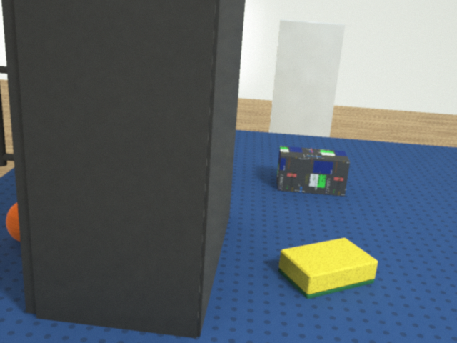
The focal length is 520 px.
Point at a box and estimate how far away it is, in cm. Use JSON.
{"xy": [312, 171], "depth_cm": 98.7}
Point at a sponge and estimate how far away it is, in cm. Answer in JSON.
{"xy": [327, 267], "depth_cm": 67.1}
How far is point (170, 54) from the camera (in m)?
0.471
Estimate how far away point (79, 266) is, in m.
0.558
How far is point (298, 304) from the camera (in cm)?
65.0
